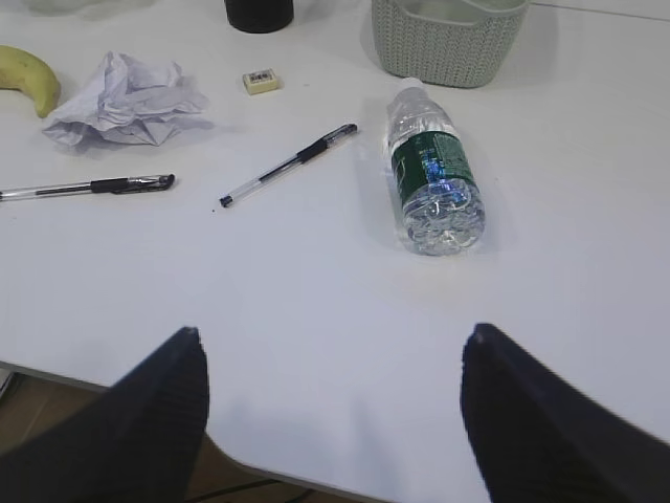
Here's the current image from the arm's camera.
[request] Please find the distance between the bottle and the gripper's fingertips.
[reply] 26.8 cm
